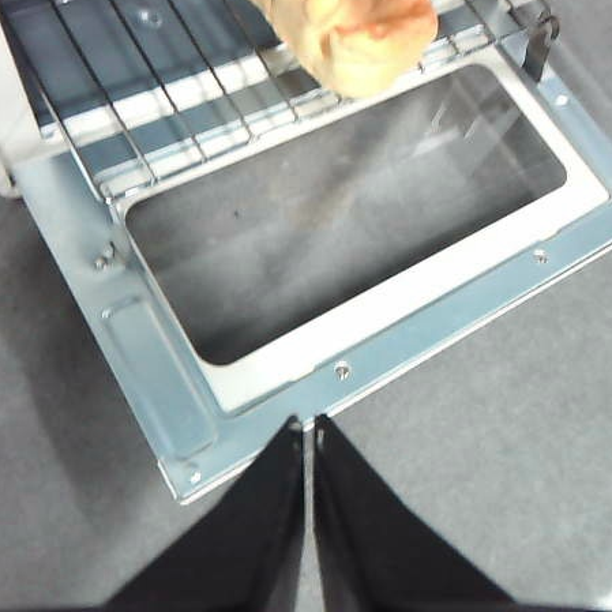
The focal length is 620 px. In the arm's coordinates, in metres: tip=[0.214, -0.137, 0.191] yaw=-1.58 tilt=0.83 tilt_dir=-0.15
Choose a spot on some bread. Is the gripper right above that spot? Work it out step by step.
Bread: pixel (341, 19)
Where the gripper would land: (255, 507)
Error right in the image ≈ 0.021 m
Error up in the image ≈ 0.176 m
Image right, in the arm's axes = (cos(yaw), sin(yaw)) = (cos(-1.58), sin(-1.58)) = (-0.009, -1.000)
Image up, in the arm's axes = (-sin(yaw), cos(yaw)) = (1.000, -0.009)
Move = error right × image right + error up × image up = 0.021 × (-0.009, -1.000) + 0.176 × (1.000, -0.009) = (0.176, -0.023) m
Goal = tip + move = (0.214, -0.137) + (0.176, -0.023) = (0.390, -0.160) m
Distance to move = √(0.176² + (-0.023)²) = 0.177 m
Lined up (within 0.02 m)? 0.177 ≥ 0.02, so no
